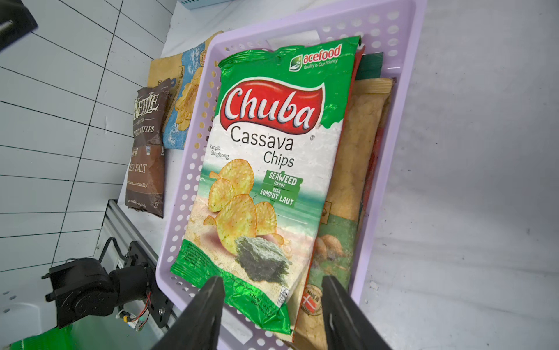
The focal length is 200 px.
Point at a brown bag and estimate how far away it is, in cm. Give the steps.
Position in the image: (146, 168)
Opposite edges: (144, 210), (151, 87)
Apparent span = √((151 - 144)² + (210 - 87)²) = 123 px
Real span ≈ 27.5 cm
Depth = focal length · real span / apparent span = 200 · 27.5 / 123 = 44.7 cm
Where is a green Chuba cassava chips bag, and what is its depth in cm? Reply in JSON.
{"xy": [282, 101], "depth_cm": 21.9}
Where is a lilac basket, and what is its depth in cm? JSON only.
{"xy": [387, 22], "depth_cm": 18.0}
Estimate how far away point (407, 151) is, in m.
0.209
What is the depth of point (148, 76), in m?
0.524
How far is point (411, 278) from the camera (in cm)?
19.3
